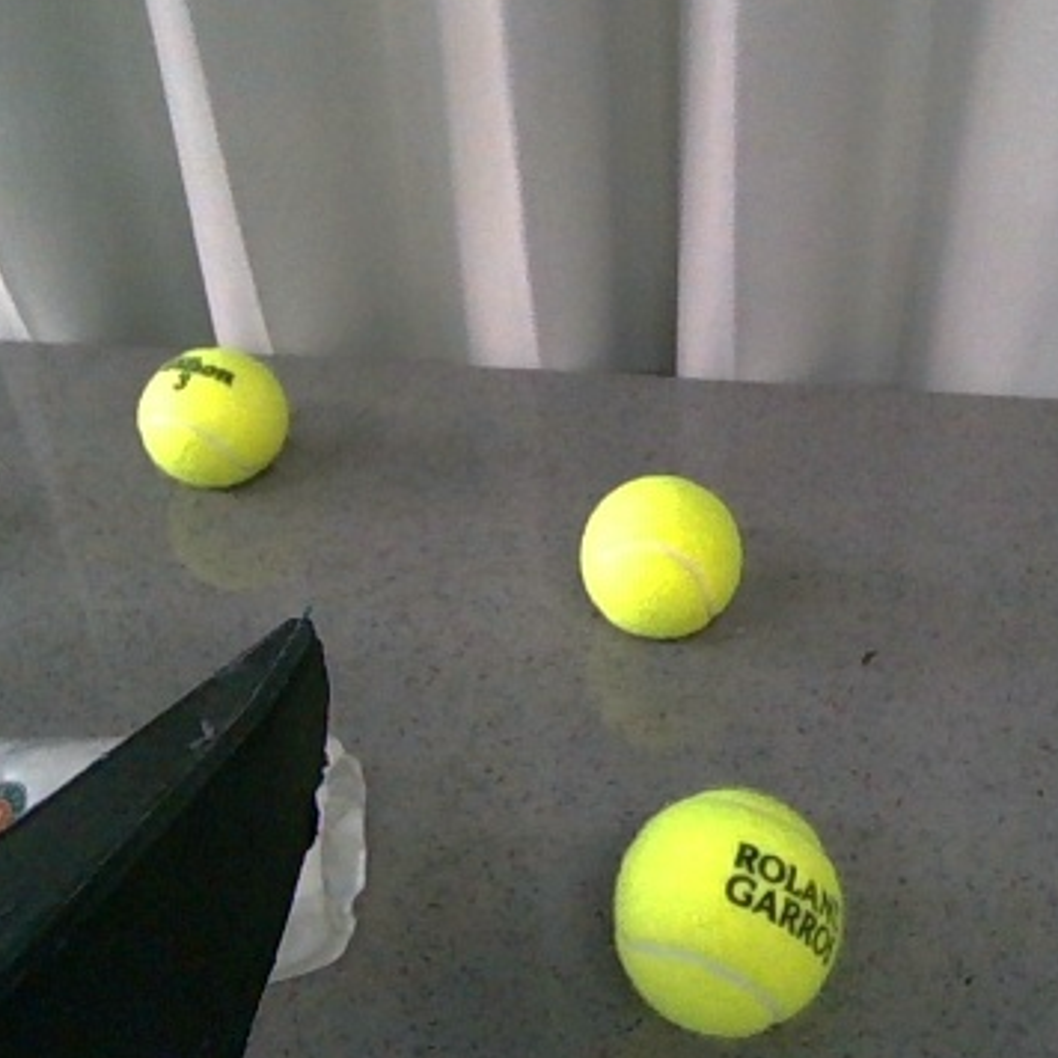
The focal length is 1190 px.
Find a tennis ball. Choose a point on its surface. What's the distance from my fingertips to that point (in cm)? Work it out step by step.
Where the fingertips would meet: pixel (798, 660), depth ≈ 10.0 cm
Tennis ball: pixel (726, 901), depth ≈ 32.3 cm
Ahead = object depth − fingertip depth = 32.3 − 10.0 = 22.3 cm
Right of the fingertips ≈ -0.2 cm
Down from the fingertips ≈ 11.7 cm
Straight-line distance = √(ahead² + right² + down²) = √(22.3² + (-0.2)² + 11.7²) = 25.2 cm
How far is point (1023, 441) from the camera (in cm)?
65.4
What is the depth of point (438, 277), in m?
0.718
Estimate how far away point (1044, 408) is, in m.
0.683
